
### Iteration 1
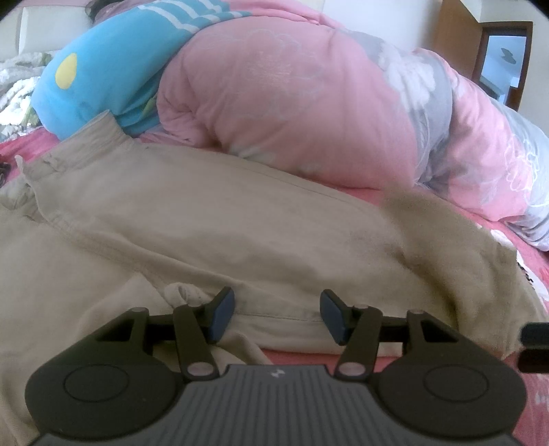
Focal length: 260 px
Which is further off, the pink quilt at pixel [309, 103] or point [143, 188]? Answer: pink quilt at pixel [309, 103]
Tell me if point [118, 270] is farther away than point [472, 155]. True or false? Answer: False.
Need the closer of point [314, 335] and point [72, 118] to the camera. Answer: point [314, 335]
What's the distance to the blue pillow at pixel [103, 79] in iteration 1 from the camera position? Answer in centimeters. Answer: 23.2
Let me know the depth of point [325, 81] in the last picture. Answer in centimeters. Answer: 26.5

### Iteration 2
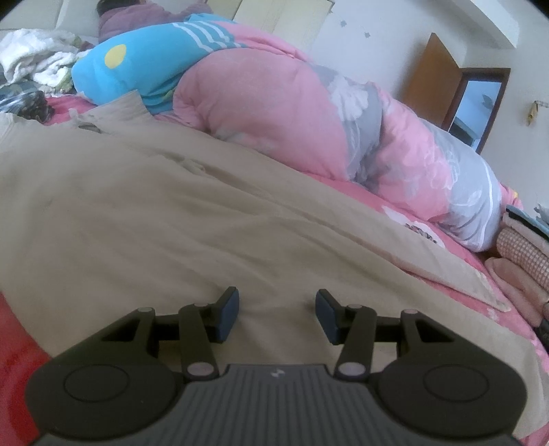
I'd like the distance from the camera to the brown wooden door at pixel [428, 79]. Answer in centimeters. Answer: 180.5
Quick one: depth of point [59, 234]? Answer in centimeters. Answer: 12.4
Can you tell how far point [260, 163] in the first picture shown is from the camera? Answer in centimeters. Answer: 32.1
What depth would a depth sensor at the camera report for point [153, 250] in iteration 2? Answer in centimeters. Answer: 15.7
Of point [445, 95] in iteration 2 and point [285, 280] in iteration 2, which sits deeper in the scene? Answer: point [445, 95] in iteration 2
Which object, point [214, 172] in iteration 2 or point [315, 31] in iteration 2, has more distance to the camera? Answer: point [315, 31] in iteration 2
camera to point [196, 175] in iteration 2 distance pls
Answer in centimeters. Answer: 25.0
